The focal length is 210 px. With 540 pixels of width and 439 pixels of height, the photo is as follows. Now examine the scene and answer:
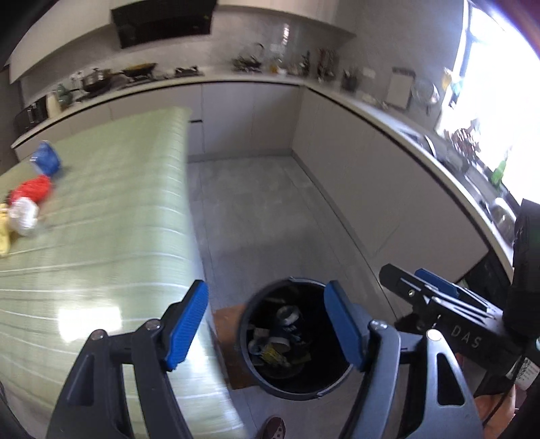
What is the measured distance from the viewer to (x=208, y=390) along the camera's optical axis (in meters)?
0.133

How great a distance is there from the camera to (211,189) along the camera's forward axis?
157.0 cm

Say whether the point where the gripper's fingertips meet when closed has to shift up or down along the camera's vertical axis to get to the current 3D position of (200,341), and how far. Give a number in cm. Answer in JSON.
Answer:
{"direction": "down", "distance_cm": 6.6}

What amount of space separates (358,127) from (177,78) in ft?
4.569

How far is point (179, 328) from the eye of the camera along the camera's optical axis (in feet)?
0.251

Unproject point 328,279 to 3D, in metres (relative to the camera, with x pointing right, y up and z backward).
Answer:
(0.396, -0.296, -1.164)

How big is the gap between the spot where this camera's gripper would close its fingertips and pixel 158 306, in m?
0.112

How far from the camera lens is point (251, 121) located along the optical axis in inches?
64.85

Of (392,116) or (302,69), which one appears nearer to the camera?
(392,116)

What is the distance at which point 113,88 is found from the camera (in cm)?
115.3

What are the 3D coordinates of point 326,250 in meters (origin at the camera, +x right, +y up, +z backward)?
(0.421, -0.133, -1.302)

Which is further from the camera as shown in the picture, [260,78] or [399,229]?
[260,78]

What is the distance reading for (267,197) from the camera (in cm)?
157.7

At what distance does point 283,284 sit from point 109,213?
1.135ft

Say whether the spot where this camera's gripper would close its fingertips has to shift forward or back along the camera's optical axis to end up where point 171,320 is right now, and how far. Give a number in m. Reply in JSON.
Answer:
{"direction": "back", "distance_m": 0.052}

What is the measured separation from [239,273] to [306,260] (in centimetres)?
41.6

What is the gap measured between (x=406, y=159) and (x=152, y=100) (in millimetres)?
1752

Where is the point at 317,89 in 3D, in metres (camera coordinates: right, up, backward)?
(0.439, 1.121, -1.323)

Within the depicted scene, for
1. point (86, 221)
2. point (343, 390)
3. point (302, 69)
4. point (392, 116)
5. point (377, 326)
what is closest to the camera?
point (377, 326)

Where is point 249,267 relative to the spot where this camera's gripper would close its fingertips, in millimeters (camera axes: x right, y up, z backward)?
(-73, -183, -1030)

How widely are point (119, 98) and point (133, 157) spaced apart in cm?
145.3

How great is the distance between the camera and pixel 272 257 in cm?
122.2

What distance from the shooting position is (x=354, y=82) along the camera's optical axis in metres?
1.460

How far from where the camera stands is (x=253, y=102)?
1502mm

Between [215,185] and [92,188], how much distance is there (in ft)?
4.536

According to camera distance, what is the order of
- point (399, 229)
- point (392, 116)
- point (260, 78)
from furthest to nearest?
1. point (260, 78)
2. point (392, 116)
3. point (399, 229)
